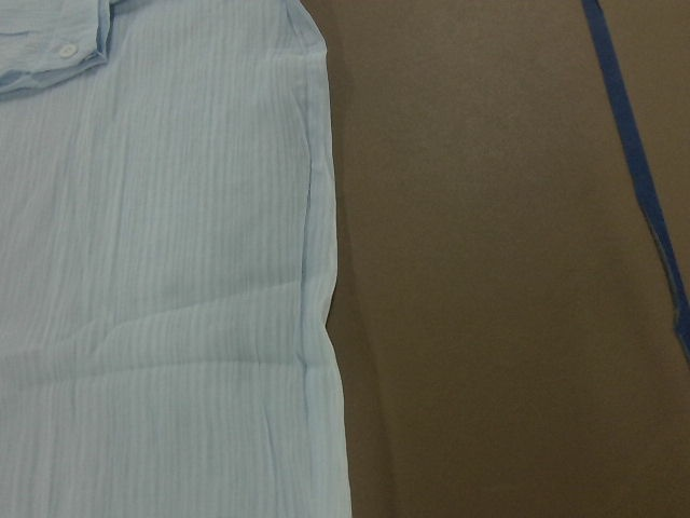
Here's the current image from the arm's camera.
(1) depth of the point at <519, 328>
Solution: 240 mm
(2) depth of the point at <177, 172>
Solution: 298 mm
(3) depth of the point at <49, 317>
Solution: 283 mm
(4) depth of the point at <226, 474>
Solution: 242 mm
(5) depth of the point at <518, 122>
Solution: 273 mm
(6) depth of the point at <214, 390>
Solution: 255 mm
